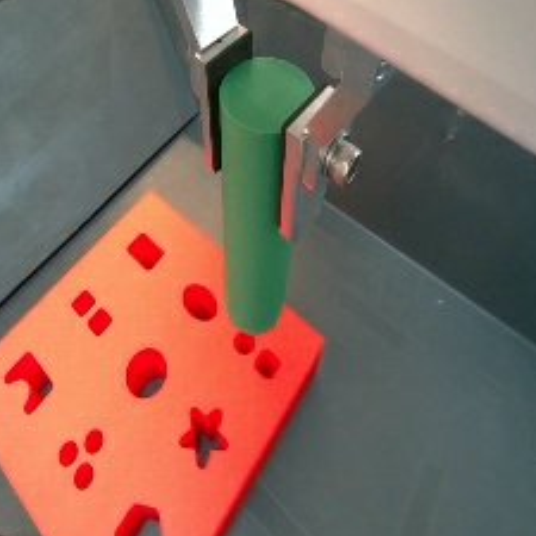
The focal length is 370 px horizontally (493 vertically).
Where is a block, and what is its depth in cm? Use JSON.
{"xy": [127, 403], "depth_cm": 30.6}
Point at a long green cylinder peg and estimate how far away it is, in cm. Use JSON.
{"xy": [258, 96], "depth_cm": 12.7}
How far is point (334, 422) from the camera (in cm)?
34.8
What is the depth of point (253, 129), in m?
0.118
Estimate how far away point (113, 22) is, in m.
0.493
